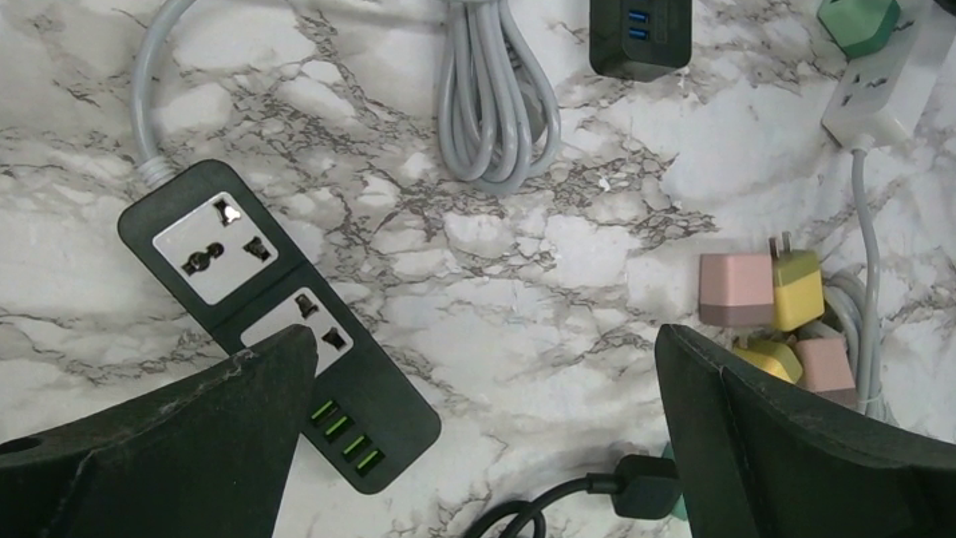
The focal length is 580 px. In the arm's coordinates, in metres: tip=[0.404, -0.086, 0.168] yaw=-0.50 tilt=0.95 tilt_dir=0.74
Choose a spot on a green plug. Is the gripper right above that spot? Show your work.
Green plug: pixel (860, 11)
Where the gripper would land: (372, 306)
Offset right in the image ≈ 0.321 m
Offset up in the image ≈ 0.195 m
Image right, in the arm's axes = (cos(yaw), sin(yaw)) = (cos(-0.50), sin(-0.50)) = (0.878, -0.479)
Image up, in the arm's axes = (-sin(yaw), cos(yaw)) = (0.479, 0.878)
Move = offset right * image right + offset up * image up = 0.321 * (0.878, -0.479) + 0.195 * (0.479, 0.878) = (0.375, 0.017) m
Target = tip + move = (0.404, -0.086) + (0.375, 0.017) = (0.779, -0.069) m
Length of the move = sqrt(0.375^2 + 0.017^2) = 0.375 m
Lined up (within 0.02 m)? 0.375 >= 0.02, so no
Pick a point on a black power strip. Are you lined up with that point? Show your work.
Black power strip: pixel (201, 232)
Where the gripper would land: (372, 306)
Offset right in the image ≈ -0.073 m
Offset up in the image ≈ 0.033 m
Image right, in the arm's axes = (cos(yaw), sin(yaw)) = (cos(-0.50), sin(-0.50)) = (0.878, -0.479)
Image up, in the arm's axes = (-sin(yaw), cos(yaw)) = (0.479, 0.878)
Move = offset right * image right + offset up * image up = -0.073 * (0.878, -0.479) + 0.033 * (0.479, 0.878) = (-0.048, 0.064) m
Target = tip + move = (0.404, -0.086) + (-0.048, 0.064) = (0.356, -0.022) m
Length of the move = sqrt((-0.048)^2 + 0.064^2) = 0.080 m
Lined up (within 0.02 m)? 0.080 >= 0.02, so no
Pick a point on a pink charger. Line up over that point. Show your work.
Pink charger: pixel (738, 295)
Where the gripper would land: (372, 306)
Offset right in the image ≈ 0.216 m
Offset up in the image ≈ 0.003 m
Image right, in the arm's axes = (cos(yaw), sin(yaw)) = (cos(-0.50), sin(-0.50)) = (0.878, -0.479)
Image up, in the arm's axes = (-sin(yaw), cos(yaw)) = (0.479, 0.878)
Move = offset right * image right + offset up * image up = 0.216 * (0.878, -0.479) + 0.003 * (0.479, 0.878) = (0.191, -0.101) m
Target = tip + move = (0.404, -0.086) + (0.191, -0.101) = (0.595, -0.187) m
Length of the move = sqrt(0.191^2 + (-0.101)^2) = 0.216 m
Lined up before moving (within 0.02 m)? 0.216 >= 0.02, so no
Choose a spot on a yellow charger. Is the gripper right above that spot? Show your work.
Yellow charger: pixel (797, 277)
Where the gripper would land: (372, 306)
Offset right in the image ≈ 0.265 m
Offset up in the image ≈ 0.013 m
Image right, in the arm's axes = (cos(yaw), sin(yaw)) = (cos(-0.50), sin(-0.50)) = (0.878, -0.479)
Image up, in the arm's axes = (-sin(yaw), cos(yaw)) = (0.479, 0.878)
Move = offset right * image right + offset up * image up = 0.265 * (0.878, -0.479) + 0.013 * (0.479, 0.878) = (0.239, -0.116) m
Target = tip + move = (0.404, -0.086) + (0.239, -0.116) = (0.643, -0.202) m
Length of the move = sqrt(0.239^2 + (-0.116)^2) = 0.266 m
Lined up (within 0.02 m)? 0.266 >= 0.02, so no
